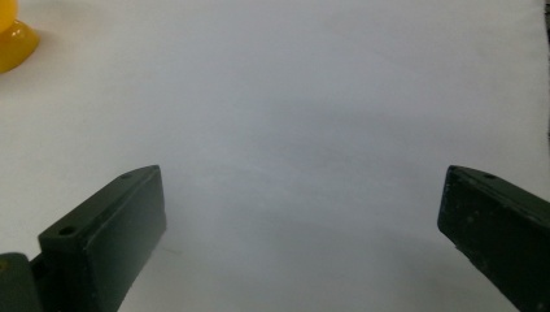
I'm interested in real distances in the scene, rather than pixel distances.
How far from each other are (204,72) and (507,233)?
181mm

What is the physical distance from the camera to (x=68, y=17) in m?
0.257

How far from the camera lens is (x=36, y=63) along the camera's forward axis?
22.3 cm

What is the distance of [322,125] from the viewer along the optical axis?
15.7 centimetres

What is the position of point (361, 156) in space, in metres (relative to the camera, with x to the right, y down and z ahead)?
(0.044, 0.000, 0.144)

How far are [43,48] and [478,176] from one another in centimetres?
31.0

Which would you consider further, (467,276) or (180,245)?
(180,245)

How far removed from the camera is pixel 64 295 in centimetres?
5.7

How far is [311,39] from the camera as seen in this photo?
20.0cm

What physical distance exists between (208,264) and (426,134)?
0.125m

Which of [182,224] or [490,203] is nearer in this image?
[490,203]

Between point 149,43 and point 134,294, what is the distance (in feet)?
0.599

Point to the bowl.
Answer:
(13, 39)

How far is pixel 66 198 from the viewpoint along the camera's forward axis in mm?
151

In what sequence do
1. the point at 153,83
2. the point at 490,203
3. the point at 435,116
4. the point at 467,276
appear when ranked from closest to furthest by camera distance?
the point at 490,203, the point at 467,276, the point at 435,116, the point at 153,83

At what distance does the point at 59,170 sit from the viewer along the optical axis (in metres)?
0.161

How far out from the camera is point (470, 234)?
7.9cm

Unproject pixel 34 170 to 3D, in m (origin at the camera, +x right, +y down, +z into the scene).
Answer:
(-0.140, 0.009, 0.163)
